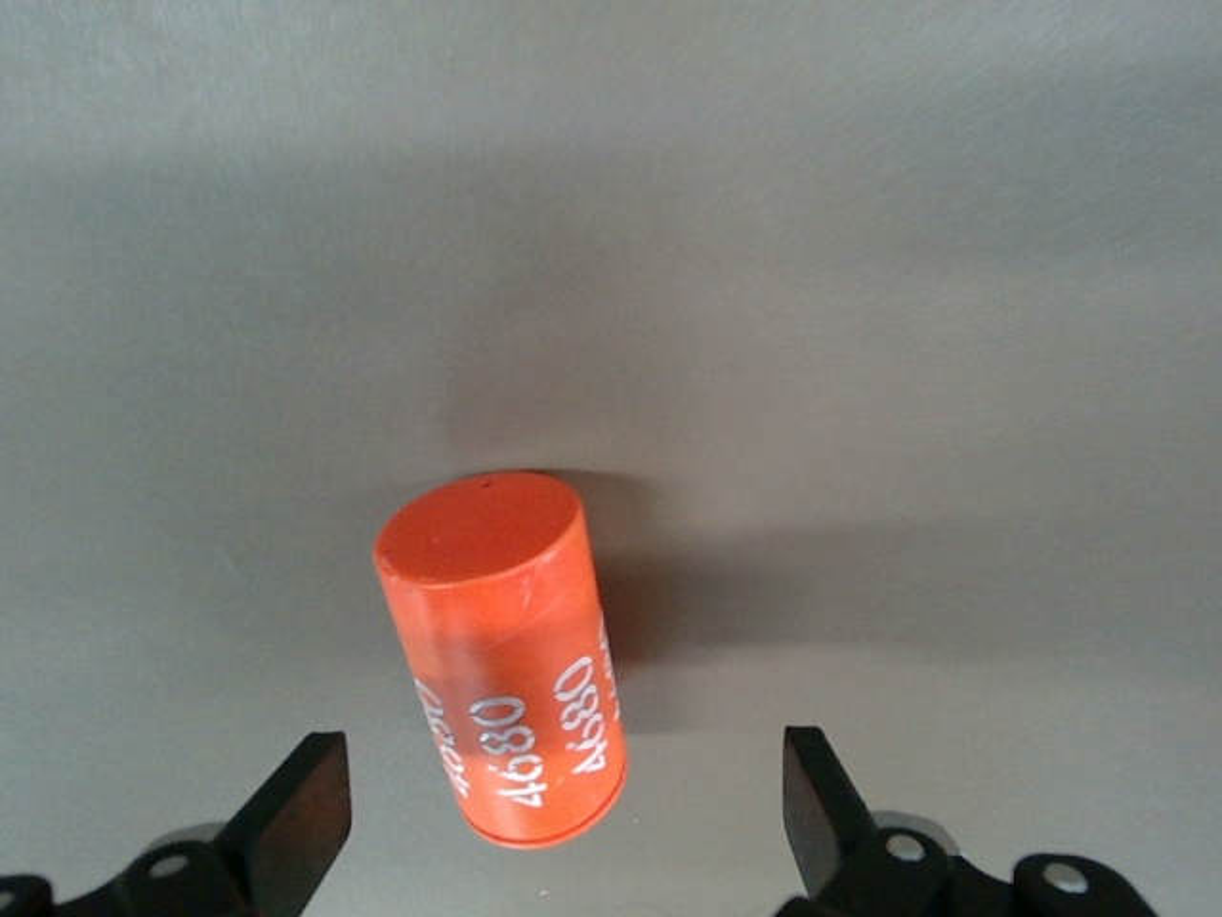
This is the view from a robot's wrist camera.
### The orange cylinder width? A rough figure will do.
43 millimetres

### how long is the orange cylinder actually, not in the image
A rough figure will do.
89 millimetres

